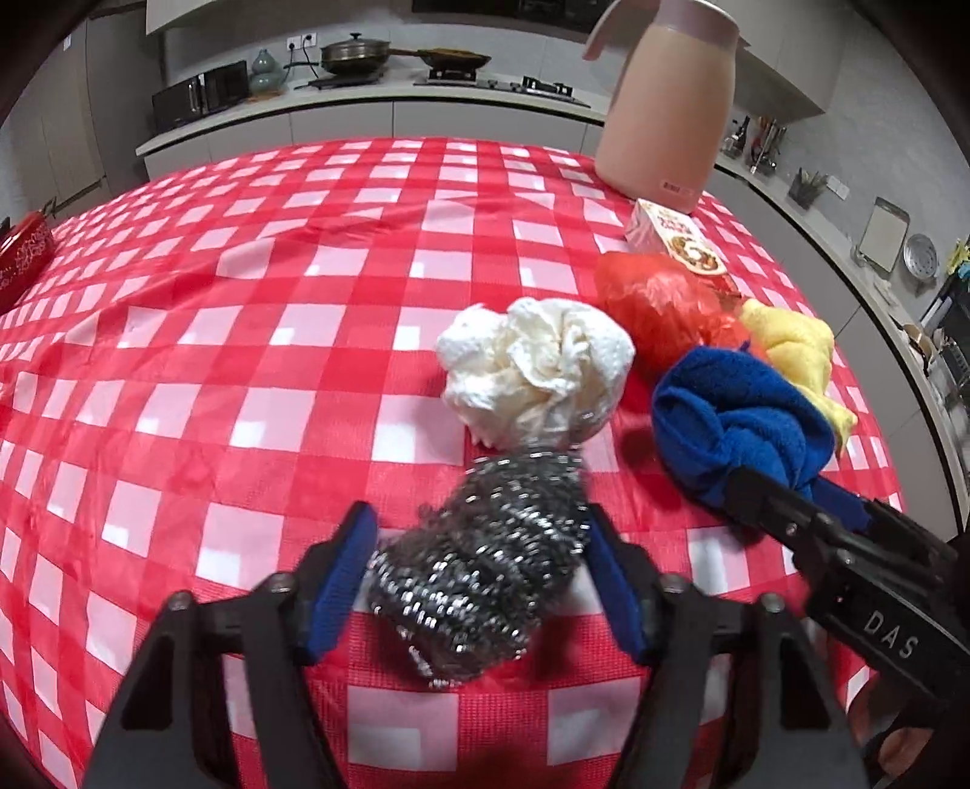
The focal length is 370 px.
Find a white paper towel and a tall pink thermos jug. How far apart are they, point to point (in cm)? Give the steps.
White paper towel: at (544, 371), depth ~ 10.9 cm
Tall pink thermos jug: at (682, 132), depth ~ 23.4 cm
Offset in the image plane ~ 31.2 cm
Depth offset = 23.4 - 10.9 = 12.5 cm
Straight-line distance = sqrt(offset in the image plane**2 + depth offset**2) = sqrt(31.2**2 + 12.5**2) = 33.6 cm
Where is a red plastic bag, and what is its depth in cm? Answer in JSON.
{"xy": [672, 313], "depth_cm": 13.3}
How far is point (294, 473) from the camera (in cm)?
12.7
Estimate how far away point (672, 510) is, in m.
0.134
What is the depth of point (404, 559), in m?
0.083
